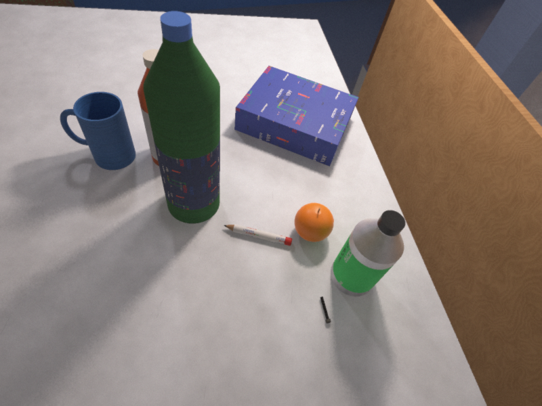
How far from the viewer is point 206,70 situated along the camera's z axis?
0.383 metres

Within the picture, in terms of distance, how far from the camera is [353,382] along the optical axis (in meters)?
0.455

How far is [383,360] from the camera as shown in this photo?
1.563 ft

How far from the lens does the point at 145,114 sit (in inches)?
21.10

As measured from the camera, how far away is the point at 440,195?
871 millimetres

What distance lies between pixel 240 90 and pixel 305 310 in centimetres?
51.6

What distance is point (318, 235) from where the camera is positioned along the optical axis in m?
0.537

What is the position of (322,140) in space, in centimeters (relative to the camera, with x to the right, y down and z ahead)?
(9.5, -11.6, 63.8)

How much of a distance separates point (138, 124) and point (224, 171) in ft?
0.679

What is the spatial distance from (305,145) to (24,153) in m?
0.504

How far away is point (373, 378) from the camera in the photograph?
46.1 cm

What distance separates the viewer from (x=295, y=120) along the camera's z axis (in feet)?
2.162

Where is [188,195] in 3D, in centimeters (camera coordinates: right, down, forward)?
(-12.1, -1.0, 50.5)

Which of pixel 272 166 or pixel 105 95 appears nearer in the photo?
pixel 105 95

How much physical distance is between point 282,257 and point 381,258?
0.169m

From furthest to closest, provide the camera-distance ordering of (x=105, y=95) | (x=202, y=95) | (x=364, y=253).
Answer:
1. (x=105, y=95)
2. (x=364, y=253)
3. (x=202, y=95)

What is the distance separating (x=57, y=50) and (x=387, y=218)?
0.820 m

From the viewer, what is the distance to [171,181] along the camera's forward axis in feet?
1.593

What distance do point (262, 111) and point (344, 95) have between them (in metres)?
0.188

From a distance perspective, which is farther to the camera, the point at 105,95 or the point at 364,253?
the point at 105,95

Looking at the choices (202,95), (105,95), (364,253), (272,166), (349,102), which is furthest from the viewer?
(349,102)

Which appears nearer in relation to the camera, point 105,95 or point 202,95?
point 202,95

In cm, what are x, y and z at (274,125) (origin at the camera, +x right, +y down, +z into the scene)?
(0.6, -14.8, 65.8)
